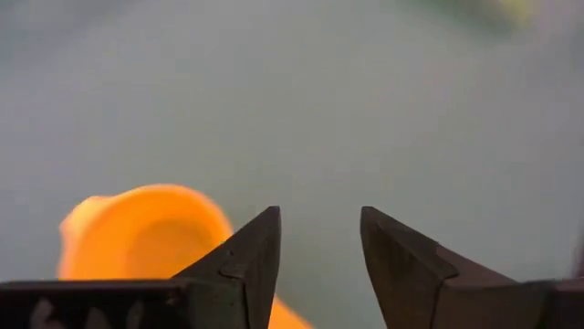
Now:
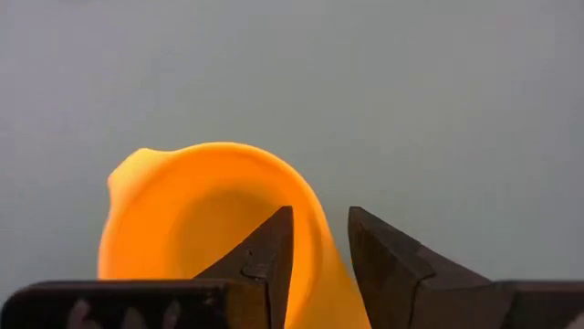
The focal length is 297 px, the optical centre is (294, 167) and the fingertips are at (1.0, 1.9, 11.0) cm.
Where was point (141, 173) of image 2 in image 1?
[90, 216]
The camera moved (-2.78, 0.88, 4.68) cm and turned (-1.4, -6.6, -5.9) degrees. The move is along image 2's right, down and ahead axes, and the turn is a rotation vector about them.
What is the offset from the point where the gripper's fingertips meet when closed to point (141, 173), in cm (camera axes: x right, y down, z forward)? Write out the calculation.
Same point in image 1: (90, 216)
Lens distortion: small, but the shift is too small to rely on once the turn is undone
Depth by eye ≈ 9.1 cm
Right of the camera = (x - centre x) * depth / focal length = (141 - 294) * 9.1 / 297 = -4.7 cm
Down from the camera = (y - centre y) * depth / focal length = (173 - 167) * 9.1 / 297 = 0.2 cm
From the fingertips = (right, down, depth) - fingertips = (-4.7, 0.2, 9.1) - (1.0, 1.9, 11.0) = (-5.7, -1.7, -1.9) cm
If I closed now, would that point be between the fingertips? no
